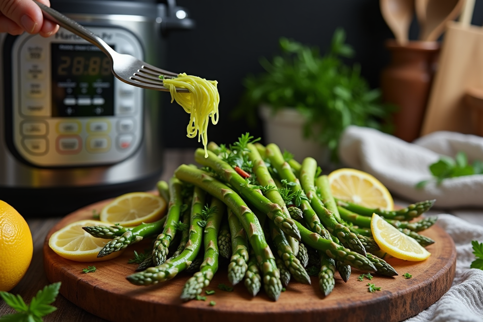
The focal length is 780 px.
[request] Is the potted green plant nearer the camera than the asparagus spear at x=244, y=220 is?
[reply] no
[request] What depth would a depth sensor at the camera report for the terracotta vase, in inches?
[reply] around 44.0 inches
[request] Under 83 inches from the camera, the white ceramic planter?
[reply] yes
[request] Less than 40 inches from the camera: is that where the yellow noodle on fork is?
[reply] yes
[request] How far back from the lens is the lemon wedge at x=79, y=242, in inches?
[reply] around 28.5 inches
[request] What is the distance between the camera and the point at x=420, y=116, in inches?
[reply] around 45.0 inches
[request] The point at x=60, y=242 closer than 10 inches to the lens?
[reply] no
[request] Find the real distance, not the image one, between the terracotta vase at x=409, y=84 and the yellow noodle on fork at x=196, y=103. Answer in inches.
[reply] around 18.9 inches
